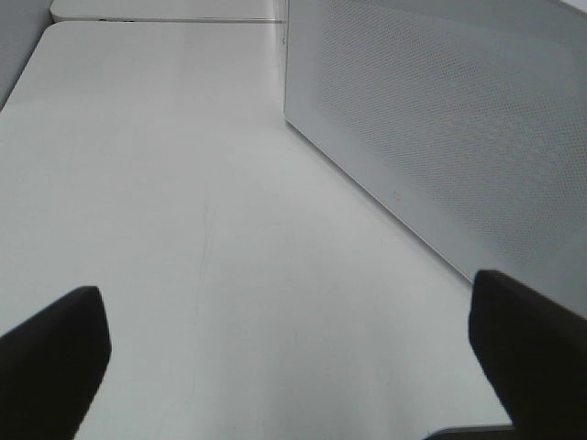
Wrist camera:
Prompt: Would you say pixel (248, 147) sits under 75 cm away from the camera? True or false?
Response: true

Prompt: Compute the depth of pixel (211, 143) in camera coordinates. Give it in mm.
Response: 514 mm, roughly.

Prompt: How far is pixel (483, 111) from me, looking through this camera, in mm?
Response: That's 313 mm.

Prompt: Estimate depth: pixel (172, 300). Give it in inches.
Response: Somewhere near 15.3 in.

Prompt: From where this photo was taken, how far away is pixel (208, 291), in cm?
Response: I'd estimate 39.4 cm.

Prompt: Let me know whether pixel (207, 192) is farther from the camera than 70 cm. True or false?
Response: false

